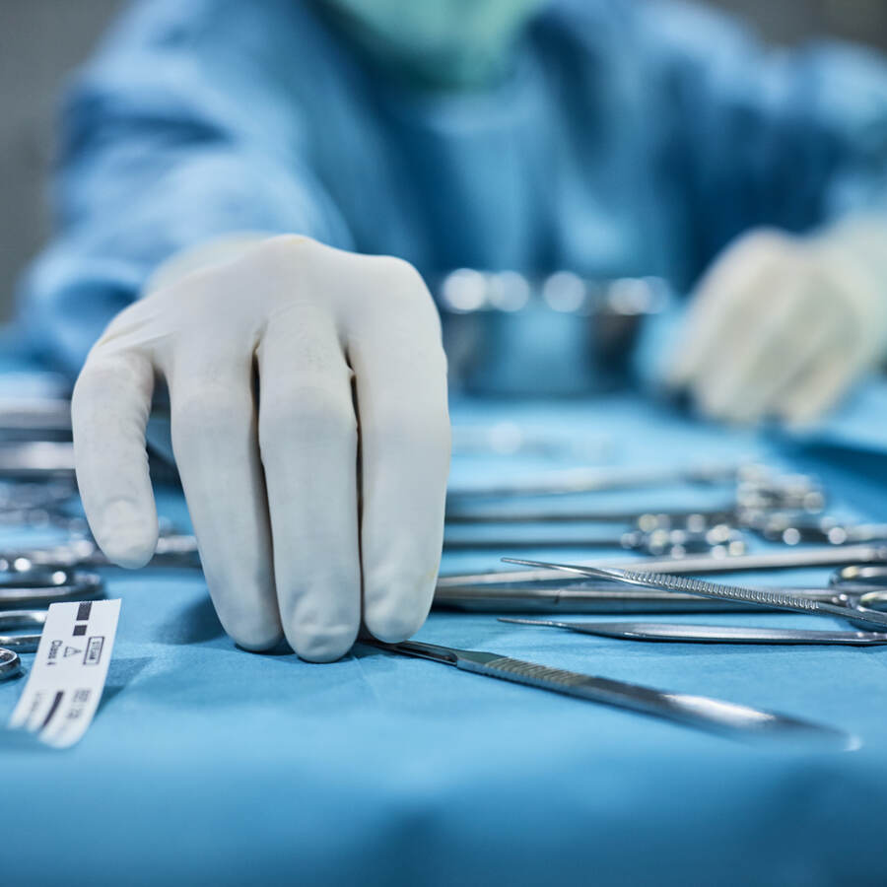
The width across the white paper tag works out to 0.015 m.
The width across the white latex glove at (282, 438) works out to 0.089 m.
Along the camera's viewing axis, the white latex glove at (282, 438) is 0.306 m out.
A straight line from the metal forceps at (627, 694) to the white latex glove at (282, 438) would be 0.088 m long.
